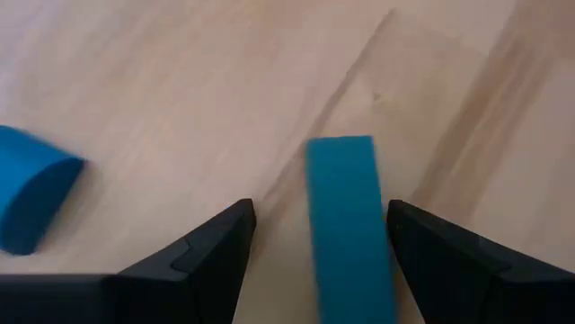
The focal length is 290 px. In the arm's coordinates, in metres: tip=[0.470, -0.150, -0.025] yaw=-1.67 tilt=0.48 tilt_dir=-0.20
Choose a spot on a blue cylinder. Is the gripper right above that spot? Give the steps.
Blue cylinder: pixel (40, 170)
Spot straight below the gripper: (316, 216)
Error right in the image ≈ -0.090 m
Error up in the image ≈ 0.014 m
Image right, in the arm's axes = (cos(yaw), sin(yaw)) = (cos(-1.67), sin(-1.67)) = (-0.099, -0.995)
Image up, in the arm's axes = (-sin(yaw), cos(yaw)) = (0.995, -0.099)
Move = error right × image right + error up × image up = -0.090 × (-0.099, -0.995) + 0.014 × (0.995, -0.099) = (0.023, 0.088) m
New position = tip + move = (0.470, -0.150) + (0.023, 0.088) = (0.493, -0.062) m
Distance to move = √(0.023² + 0.088²) = 0.091 m
Lined up (within 0.02 m)? 0.091 ≥ 0.02, so no
